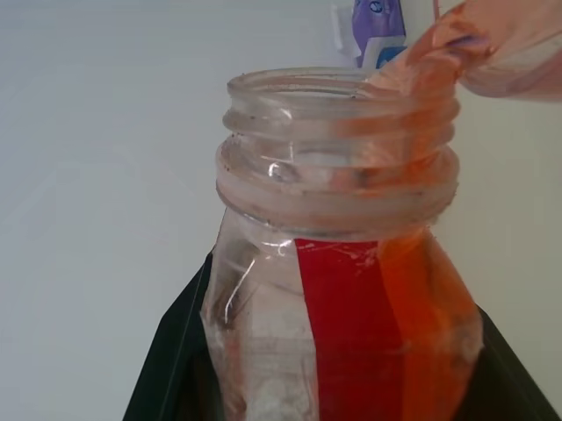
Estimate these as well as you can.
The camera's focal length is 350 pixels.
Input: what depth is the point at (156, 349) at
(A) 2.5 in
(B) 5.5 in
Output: A
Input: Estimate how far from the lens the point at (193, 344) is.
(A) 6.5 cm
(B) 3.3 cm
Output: A
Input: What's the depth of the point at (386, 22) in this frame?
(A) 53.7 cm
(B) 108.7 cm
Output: A
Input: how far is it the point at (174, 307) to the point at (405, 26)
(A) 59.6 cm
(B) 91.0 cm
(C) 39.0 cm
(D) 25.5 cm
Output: A
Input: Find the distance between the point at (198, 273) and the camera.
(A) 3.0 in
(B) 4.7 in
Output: A
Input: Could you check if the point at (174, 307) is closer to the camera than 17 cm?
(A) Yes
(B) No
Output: A
